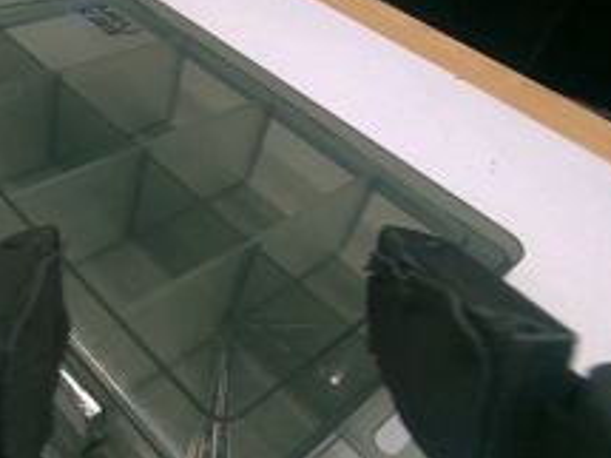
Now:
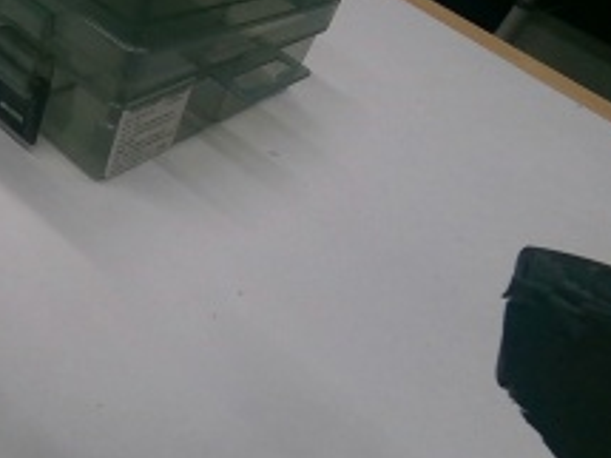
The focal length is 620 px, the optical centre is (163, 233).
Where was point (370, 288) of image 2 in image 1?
out of view
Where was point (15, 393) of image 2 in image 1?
out of view
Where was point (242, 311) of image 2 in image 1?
out of view
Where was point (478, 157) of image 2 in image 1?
out of view
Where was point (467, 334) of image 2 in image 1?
out of view
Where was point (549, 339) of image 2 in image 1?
on the gripper
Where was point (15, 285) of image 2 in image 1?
out of view
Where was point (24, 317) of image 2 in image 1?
out of view
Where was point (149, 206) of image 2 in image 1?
out of view
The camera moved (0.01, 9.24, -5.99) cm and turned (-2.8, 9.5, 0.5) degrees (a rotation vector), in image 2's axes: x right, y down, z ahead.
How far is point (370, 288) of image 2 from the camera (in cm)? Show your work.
Match in image 1: out of view, so can't triangulate
Estimated depth: about 20.9 cm
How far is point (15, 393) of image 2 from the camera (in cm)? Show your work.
Match in image 1: out of view, so can't triangulate
Estimated depth: about 14.9 cm
